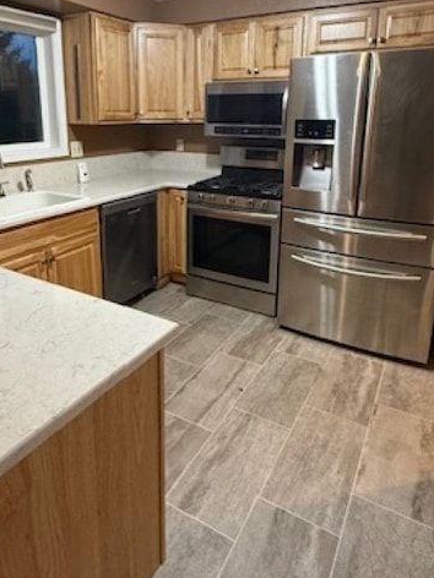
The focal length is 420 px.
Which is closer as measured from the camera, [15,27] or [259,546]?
[259,546]

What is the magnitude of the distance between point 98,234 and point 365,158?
1.69 metres

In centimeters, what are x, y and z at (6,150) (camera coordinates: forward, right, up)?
(269, -145, 96)

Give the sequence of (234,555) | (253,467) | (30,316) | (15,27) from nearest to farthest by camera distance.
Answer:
(30,316), (234,555), (253,467), (15,27)

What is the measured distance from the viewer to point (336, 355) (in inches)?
108

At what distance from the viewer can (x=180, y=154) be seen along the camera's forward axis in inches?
147

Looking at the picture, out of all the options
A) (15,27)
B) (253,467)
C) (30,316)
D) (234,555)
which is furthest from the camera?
(15,27)

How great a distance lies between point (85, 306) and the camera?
117 centimetres

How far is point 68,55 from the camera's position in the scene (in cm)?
277

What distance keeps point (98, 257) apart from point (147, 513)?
1.79 m

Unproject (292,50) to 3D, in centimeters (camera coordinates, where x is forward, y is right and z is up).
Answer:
(273, 52, 167)

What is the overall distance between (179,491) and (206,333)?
119 cm

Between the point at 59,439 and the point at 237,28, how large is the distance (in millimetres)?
3002

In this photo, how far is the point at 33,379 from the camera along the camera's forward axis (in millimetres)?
879

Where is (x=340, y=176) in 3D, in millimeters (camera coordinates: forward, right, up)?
(2406, 704, 666)

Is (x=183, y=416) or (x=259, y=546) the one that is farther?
(x=183, y=416)

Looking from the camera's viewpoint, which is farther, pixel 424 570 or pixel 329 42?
pixel 329 42

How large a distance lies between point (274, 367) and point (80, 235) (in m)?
1.41

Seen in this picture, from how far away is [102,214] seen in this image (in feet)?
8.79

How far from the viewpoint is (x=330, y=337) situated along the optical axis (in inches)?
110

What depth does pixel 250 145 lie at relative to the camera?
3.28 metres

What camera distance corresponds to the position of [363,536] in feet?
5.58

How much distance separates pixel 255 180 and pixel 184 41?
1.25 meters
